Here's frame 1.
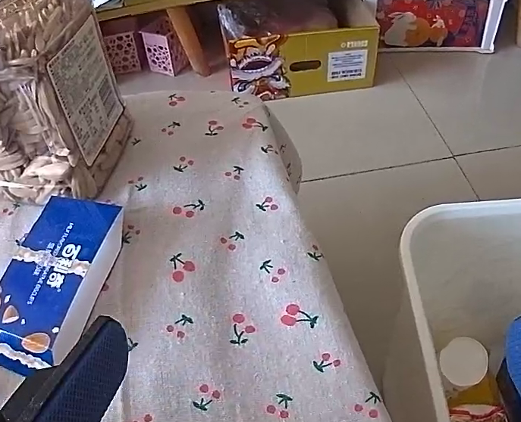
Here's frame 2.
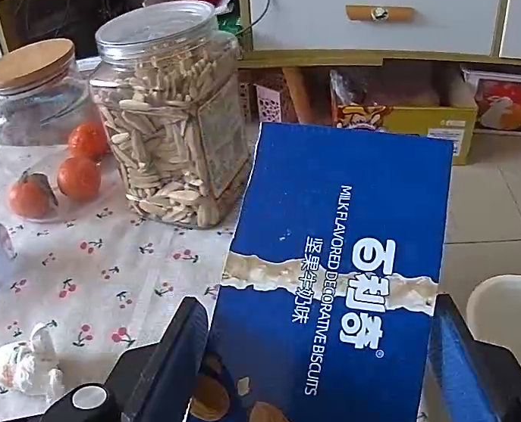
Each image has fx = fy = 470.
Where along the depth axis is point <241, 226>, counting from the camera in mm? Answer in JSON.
{"value_mm": 124}
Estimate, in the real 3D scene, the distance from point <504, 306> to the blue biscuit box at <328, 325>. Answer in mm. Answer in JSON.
{"value_mm": 317}
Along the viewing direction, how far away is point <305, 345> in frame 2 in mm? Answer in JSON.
{"value_mm": 108}
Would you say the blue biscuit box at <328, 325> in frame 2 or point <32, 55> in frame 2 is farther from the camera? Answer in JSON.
{"value": "point <32, 55> in frame 2"}
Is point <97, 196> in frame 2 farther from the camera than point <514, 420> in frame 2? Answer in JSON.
{"value": true}
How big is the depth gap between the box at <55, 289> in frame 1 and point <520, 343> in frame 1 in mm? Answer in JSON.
{"value_mm": 131}
